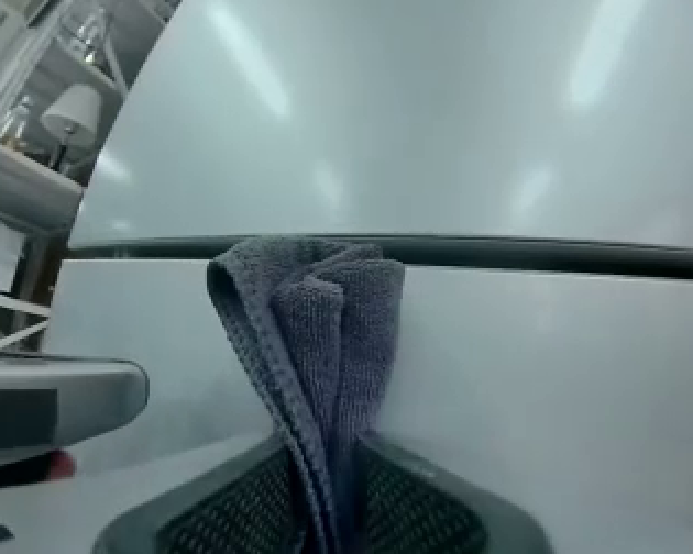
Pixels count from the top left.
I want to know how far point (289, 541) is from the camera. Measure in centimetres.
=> Roughly 9.2 cm from the viewpoint.
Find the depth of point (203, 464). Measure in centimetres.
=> Somewhere near 14.5 cm.
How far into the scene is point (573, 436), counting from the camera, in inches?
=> Roughly 4.2 in.
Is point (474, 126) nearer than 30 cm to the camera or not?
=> yes
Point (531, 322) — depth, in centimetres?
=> Close to 12.2 cm.
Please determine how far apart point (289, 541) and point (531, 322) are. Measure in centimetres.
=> It comes to 11.7 cm.
